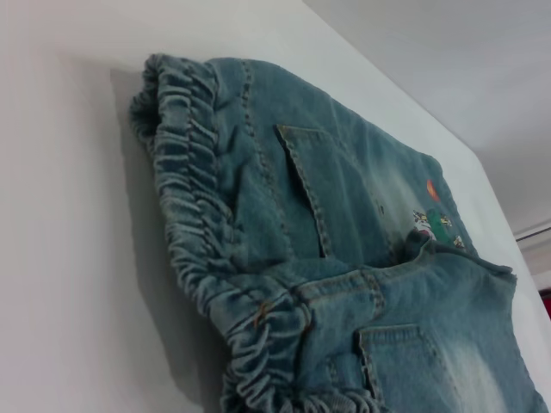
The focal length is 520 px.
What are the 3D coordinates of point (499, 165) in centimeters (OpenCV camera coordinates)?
(44.6, -8.6, 102.4)

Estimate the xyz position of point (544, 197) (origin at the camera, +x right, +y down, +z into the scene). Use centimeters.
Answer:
(64.4, -2.9, 124.1)

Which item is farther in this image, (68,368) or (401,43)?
(401,43)

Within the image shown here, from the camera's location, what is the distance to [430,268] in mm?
385

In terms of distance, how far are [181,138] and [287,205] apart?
9.4cm

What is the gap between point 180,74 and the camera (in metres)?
0.256

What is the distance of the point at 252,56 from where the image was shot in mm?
394

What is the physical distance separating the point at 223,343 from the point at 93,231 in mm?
79

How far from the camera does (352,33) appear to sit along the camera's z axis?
595 millimetres

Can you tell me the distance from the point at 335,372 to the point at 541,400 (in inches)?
17.30

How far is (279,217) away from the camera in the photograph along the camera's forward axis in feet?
0.984

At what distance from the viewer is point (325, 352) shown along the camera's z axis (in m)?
0.262

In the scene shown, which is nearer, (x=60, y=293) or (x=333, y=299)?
(x=60, y=293)

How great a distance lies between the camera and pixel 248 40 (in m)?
0.401

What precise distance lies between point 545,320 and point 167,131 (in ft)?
2.653

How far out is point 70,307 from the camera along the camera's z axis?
7.50 inches

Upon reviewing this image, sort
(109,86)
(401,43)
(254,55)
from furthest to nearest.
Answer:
1. (401,43)
2. (254,55)
3. (109,86)

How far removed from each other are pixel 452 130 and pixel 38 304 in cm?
79.3

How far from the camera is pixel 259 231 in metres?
0.274

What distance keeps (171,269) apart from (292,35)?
12.25 inches

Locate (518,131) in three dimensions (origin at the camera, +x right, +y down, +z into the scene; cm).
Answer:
(42.6, -13.5, 90.5)

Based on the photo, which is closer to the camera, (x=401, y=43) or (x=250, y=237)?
(x=250, y=237)

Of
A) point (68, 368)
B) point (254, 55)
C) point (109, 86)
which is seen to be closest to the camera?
point (68, 368)
